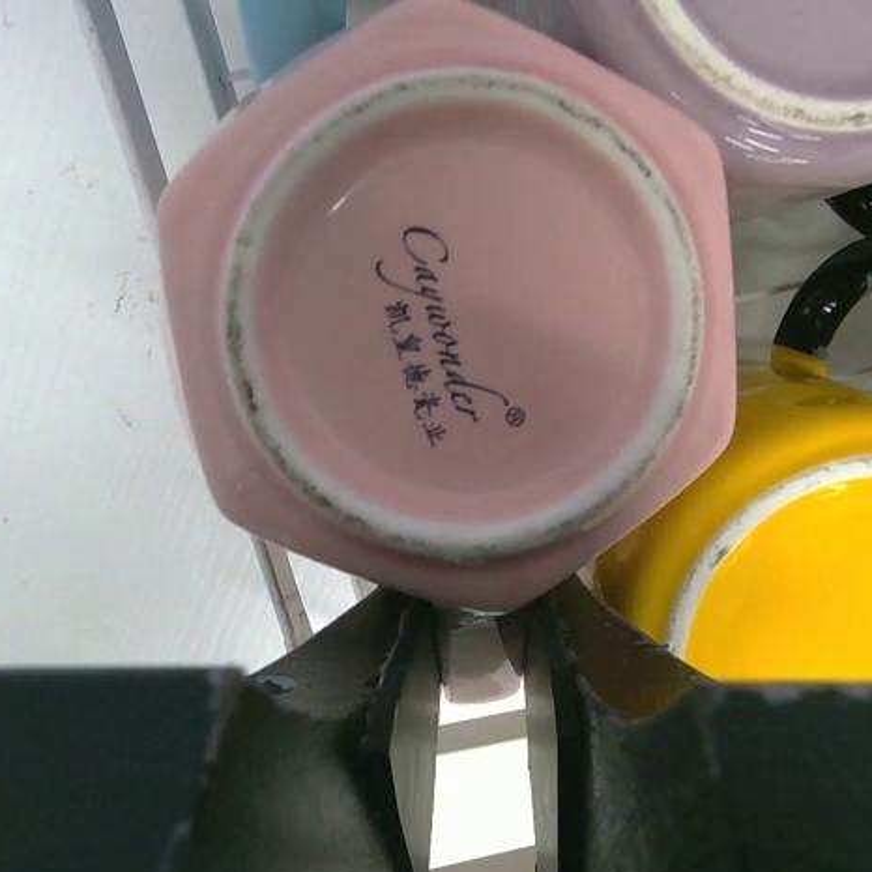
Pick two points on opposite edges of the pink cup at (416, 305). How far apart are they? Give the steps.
Physical size ~ 6.8 cm
Opposite edges: (165, 305), (732, 305)
Apparent size = 732 - 165 = 567 px
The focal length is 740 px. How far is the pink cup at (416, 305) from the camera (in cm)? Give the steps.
Distance from the camera = focal length * physical size / apparent size = 740 * 6.8 / 567 = 8.9 cm
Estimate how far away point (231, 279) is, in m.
0.08
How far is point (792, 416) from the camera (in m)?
0.12
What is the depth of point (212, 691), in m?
0.04
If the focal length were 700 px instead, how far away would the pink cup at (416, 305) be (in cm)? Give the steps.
Distance from the camera = focal length * physical size / apparent size = 700 * 6.8 / 567 = 8.4 cm
